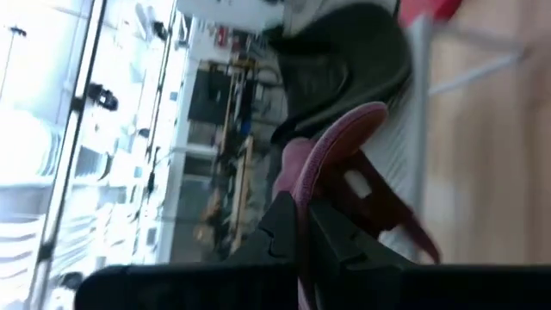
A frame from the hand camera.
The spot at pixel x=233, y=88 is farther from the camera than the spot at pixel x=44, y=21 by 1073mm.
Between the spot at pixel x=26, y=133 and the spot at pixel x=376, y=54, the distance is 2755mm.
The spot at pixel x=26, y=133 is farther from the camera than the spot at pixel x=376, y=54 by 1807mm.
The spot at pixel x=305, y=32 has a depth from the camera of 382mm.
